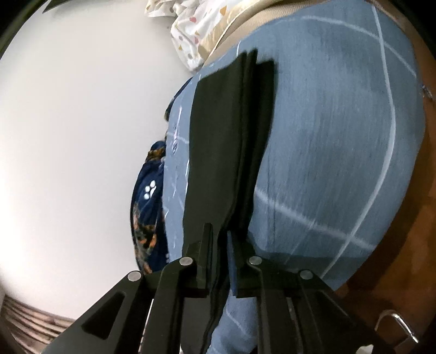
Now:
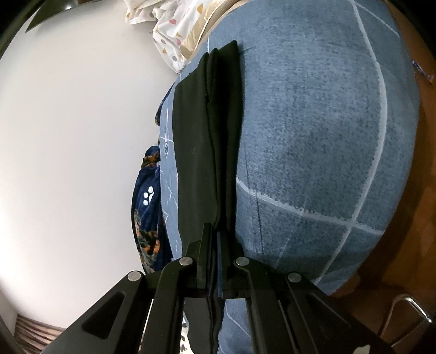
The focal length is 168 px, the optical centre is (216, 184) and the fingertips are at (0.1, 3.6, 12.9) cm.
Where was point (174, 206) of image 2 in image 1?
[177, 202]
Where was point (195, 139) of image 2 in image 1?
[217, 138]
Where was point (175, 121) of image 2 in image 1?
[195, 117]
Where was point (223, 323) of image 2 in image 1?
[220, 321]
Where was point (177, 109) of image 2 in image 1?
[198, 105]
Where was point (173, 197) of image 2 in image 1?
[177, 194]
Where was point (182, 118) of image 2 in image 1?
[203, 114]
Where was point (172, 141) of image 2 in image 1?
[184, 138]
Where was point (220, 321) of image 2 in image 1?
[217, 320]
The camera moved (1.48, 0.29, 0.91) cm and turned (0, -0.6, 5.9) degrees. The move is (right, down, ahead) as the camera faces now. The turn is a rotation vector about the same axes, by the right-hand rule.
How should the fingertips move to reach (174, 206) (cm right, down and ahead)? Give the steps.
Same point in image 1: (177, 202)
Lens distortion: small
Corrected for the turn = (177, 202) rotated by (0, 0.6, -5.9) degrees = (181, 206)
Parallax in x = 181 - 174 = 7 px, too small to triangulate
Depth by eye: about 35.1 cm
Right of the camera: about -9.1 cm
Down from the camera: about 4.6 cm
From the fingertips = (right, down, depth) - fingertips = (-9.1, 4.6, 35.1) - (0.1, 3.6, 12.9) = (-9.2, 1.0, 22.2) cm
Would closing now pinch that exact spot? no
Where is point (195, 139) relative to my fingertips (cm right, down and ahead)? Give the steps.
Same point in image 1: (217, 138)
Lens distortion: small
Corrected for the turn = (217, 138) rotated by (0, 0.6, -5.9) degrees = (214, 138)
Parallax in x = 214 - 195 = 19 px
Pixels from centre = 214 - 216 = -2 px
Depth = (focal length * move right - pixels from centre * move ahead) / parallax = (168 * 1.48 - (-2) * 0.91) / 19 = (248.64 - (-1.82)) / 19 = 250.46 / 19 = 13.2 cm
Right of the camera: about -1.7 cm
Down from the camera: about -3.7 cm
From the fingertips = (right, down, depth) - fingertips = (-1.7, -3.7, 13.2) - (0.1, 3.6, 12.9) = (-1.8, -7.3, 0.3) cm
Would closing now pinch that exact spot? no
